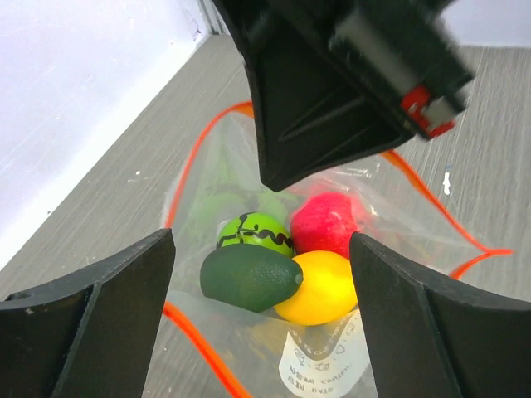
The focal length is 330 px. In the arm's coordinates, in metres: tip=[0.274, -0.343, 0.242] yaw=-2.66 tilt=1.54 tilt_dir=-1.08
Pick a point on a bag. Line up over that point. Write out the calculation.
Bag: pixel (262, 356)
Going straight down, the gripper lands at: (323, 351)
Offset right in the image: about -0.061 m
Offset up in the image: about -0.001 m
Image right, in the arm's axes = (cos(yaw), sin(yaw)) = (cos(-2.66), sin(-2.66)) = (-0.886, -0.463)
Image up, in the arm's axes = (-sin(yaw), cos(yaw)) = (0.463, -0.886)
Move = offset right * image right + offset up * image up = -0.061 * (-0.886, -0.463) + (-0.001) * (0.463, -0.886) = (0.054, 0.029) m
Goal = tip + move = (0.274, -0.343) + (0.054, 0.029) = (0.328, -0.314) m
Distance to move = sqrt(0.054^2 + 0.029^2) = 0.061 m
Lined up before moving (within 0.02 m)? 0.061 >= 0.02, so no
